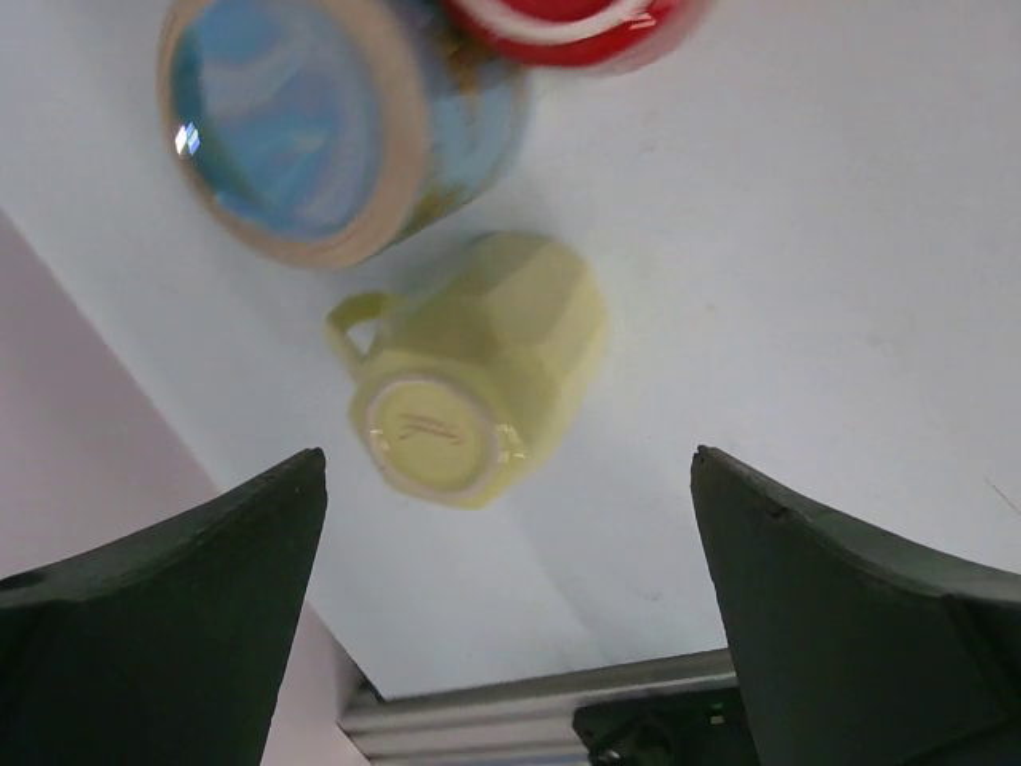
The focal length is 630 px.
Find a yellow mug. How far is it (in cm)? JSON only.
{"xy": [473, 375], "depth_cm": 19.3}
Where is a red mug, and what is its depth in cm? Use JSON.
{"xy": [618, 35], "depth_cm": 16.3}
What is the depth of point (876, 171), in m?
0.231
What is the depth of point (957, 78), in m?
0.212
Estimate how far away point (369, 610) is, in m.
0.436
